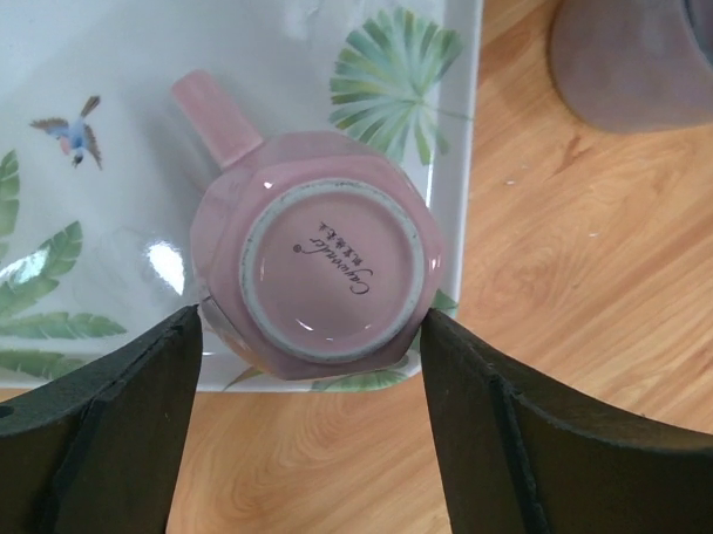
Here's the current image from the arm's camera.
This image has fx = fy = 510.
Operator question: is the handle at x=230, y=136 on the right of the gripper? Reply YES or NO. NO
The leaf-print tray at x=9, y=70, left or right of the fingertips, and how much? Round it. 5 in left
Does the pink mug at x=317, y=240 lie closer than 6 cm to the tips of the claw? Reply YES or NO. YES
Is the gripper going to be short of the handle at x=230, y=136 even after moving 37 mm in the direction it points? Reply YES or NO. YES
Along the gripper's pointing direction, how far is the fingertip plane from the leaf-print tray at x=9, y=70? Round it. 5 in
